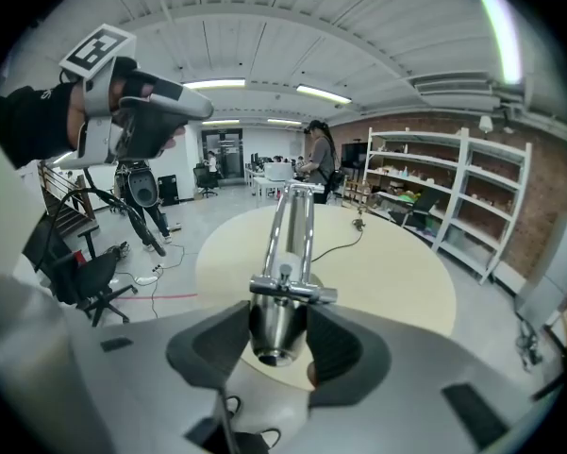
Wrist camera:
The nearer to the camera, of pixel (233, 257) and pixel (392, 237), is pixel (233, 257).
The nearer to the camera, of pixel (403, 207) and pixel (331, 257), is pixel (331, 257).
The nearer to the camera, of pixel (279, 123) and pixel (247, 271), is pixel (247, 271).
